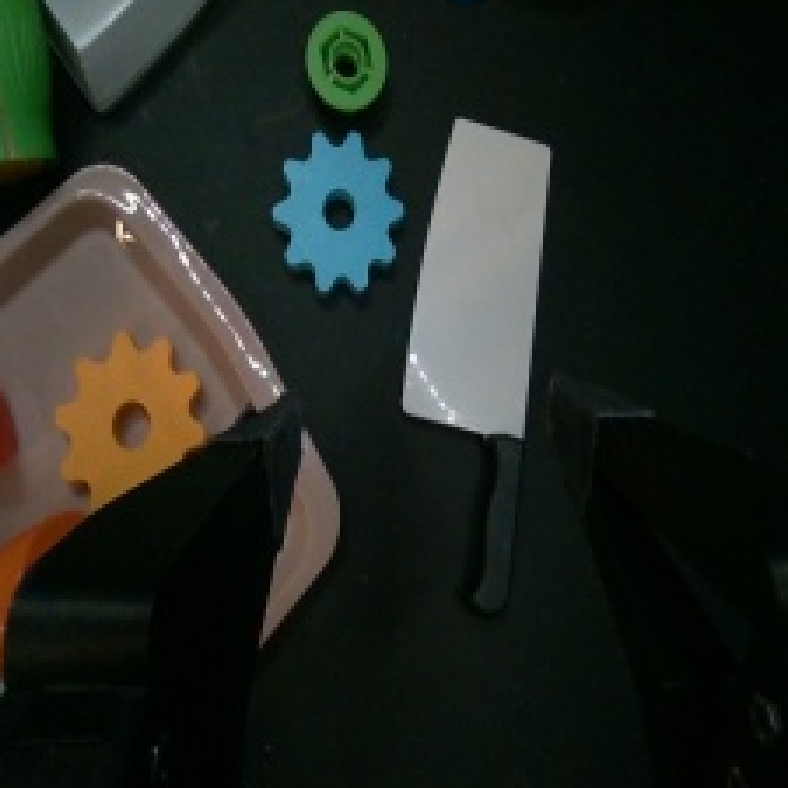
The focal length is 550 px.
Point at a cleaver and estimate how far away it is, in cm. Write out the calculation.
Position in the image: (474, 320)
Edges: (413, 360), (528, 371)
Span in the image = sqrt((528 - 413)^2 + (371 - 360)^2) = 116 px
True span ≈ 5.5 cm
Depth = focal length * true span / span in the image = 550 * 5.5 / 116 = 26.1 cm
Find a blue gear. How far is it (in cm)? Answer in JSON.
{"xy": [341, 208], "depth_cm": 26.1}
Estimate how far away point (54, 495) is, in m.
0.219
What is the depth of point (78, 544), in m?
0.079
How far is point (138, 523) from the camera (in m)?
0.084
